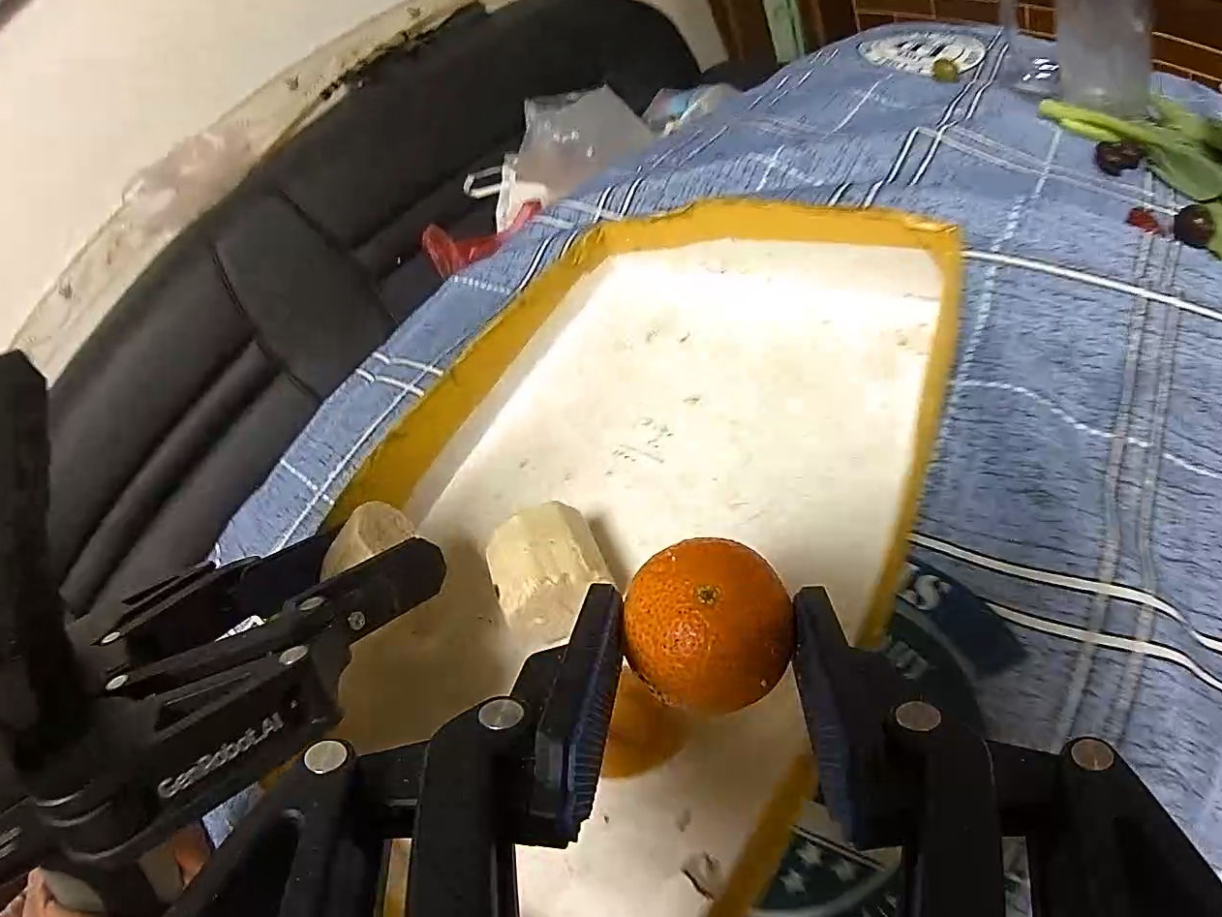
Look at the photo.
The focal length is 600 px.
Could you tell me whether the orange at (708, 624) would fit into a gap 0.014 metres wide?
No.

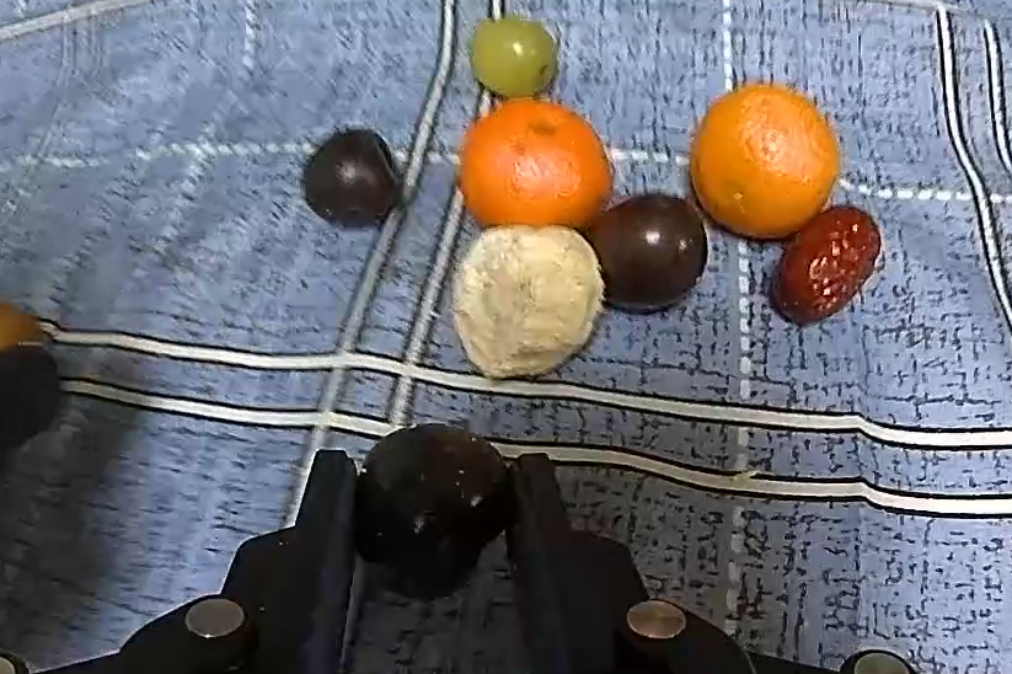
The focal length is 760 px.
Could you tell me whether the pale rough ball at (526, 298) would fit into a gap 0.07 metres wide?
Yes.

